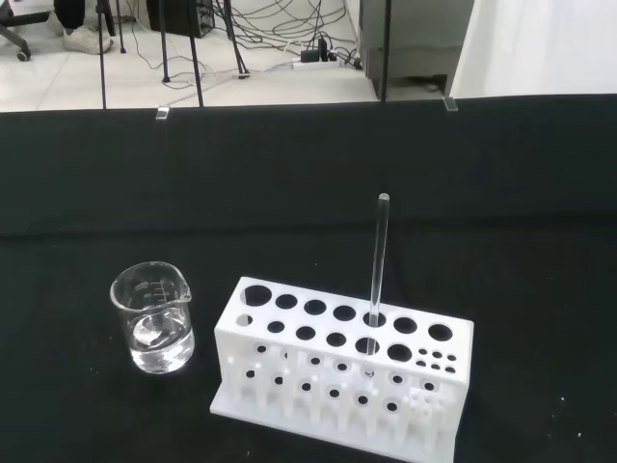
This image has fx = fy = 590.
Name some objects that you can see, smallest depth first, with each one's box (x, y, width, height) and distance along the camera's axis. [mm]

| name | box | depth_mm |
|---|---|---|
| white test tube rack | [210, 277, 263, 186] | 529 |
| glass beaker | [110, 261, 85, 113] | 615 |
| white power strip | [293, 60, 48, 10] | 2736 |
| shoe | [63, 26, 50, 29] | 2837 |
| shoe | [45, 11, 20, 26] | 3053 |
| office chair | [0, 0, 116, 62] | 3090 |

